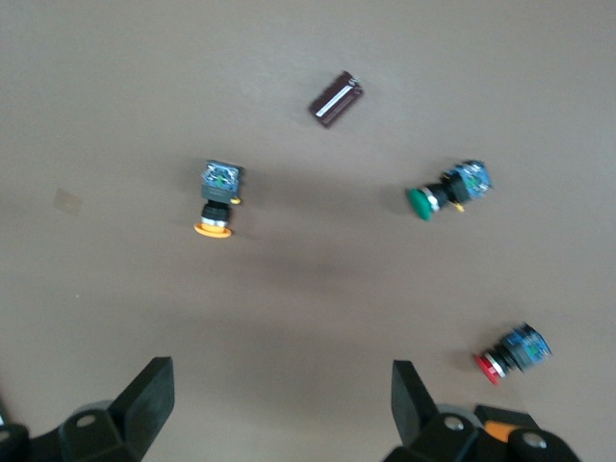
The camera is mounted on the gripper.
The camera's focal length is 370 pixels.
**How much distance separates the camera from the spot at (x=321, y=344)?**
About 46.4 cm from the camera.

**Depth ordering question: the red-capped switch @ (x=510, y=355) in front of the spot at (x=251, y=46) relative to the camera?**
No

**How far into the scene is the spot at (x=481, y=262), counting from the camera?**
43.3 cm or so.

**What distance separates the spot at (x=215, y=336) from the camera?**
That's 46.2 cm.

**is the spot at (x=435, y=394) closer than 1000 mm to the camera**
Yes

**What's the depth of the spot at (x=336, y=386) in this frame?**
48.1 cm from the camera.

